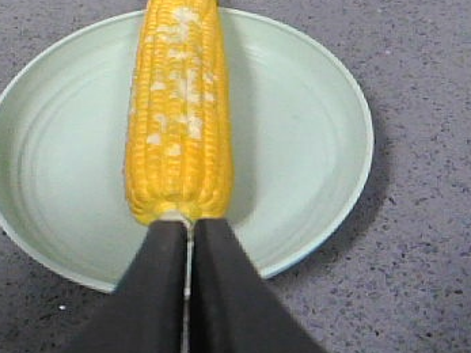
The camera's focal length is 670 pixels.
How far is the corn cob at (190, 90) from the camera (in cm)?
31.4
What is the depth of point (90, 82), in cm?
37.6
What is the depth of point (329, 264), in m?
0.29
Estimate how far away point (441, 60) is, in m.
0.38
